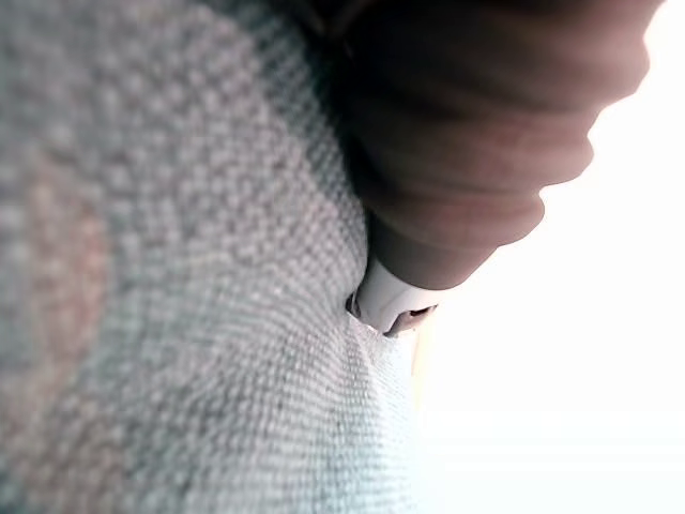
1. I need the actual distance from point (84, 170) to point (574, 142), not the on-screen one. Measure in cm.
approximately 11.8 centimeters
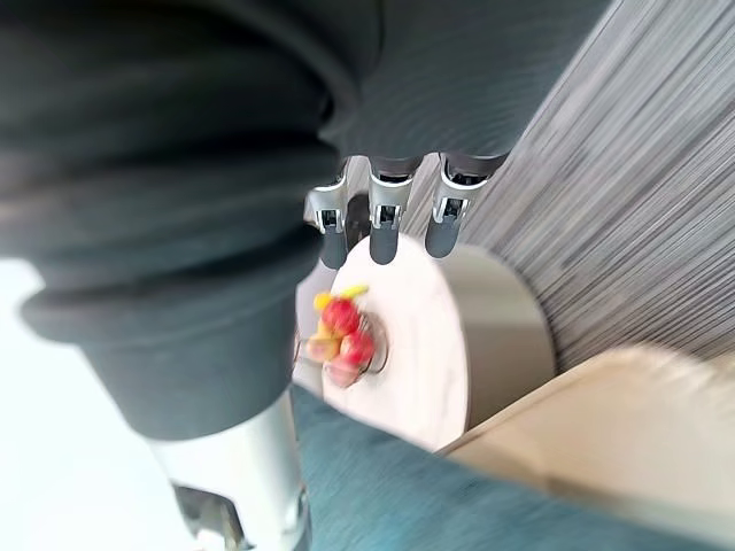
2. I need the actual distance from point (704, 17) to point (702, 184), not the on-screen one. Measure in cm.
approximately 23.6 centimeters
